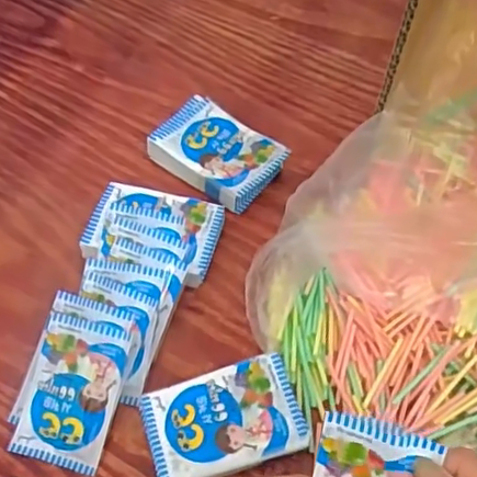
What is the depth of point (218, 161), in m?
0.57
